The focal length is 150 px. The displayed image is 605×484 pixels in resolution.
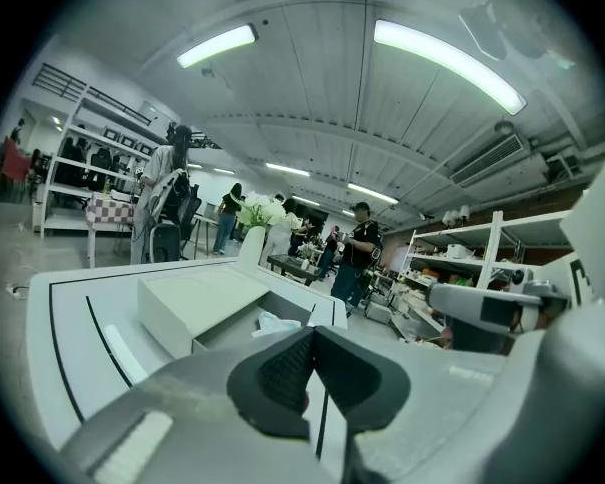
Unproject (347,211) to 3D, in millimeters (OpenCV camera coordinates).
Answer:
(1331, -915, 4334)

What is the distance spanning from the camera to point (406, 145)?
70.54 inches

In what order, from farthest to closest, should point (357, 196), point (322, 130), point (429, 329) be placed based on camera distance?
point (357, 196)
point (322, 130)
point (429, 329)

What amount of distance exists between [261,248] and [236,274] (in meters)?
0.170

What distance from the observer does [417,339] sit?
1503 mm

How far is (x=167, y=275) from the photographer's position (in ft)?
1.096

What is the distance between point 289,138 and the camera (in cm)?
279.0

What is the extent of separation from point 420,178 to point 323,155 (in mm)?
2018

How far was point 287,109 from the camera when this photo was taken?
6.725 ft

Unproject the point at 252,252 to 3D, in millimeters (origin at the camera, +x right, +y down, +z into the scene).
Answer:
(-169, 35, 495)

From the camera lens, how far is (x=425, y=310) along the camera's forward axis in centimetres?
161.9

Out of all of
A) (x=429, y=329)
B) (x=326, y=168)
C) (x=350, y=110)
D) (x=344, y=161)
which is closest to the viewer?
(x=429, y=329)

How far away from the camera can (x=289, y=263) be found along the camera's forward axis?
1743 millimetres

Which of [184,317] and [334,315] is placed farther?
[334,315]

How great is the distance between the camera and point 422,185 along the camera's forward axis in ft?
8.035

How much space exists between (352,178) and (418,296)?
2.958m

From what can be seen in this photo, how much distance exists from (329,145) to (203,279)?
3119 millimetres

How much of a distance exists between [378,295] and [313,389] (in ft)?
10.023

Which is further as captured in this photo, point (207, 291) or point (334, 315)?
point (334, 315)

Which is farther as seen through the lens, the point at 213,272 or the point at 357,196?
the point at 357,196

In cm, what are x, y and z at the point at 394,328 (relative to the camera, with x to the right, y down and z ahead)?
(162.6, 152.7, 217.6)

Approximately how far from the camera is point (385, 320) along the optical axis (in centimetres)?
231.5

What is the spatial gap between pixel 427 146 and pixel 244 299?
108.49 inches
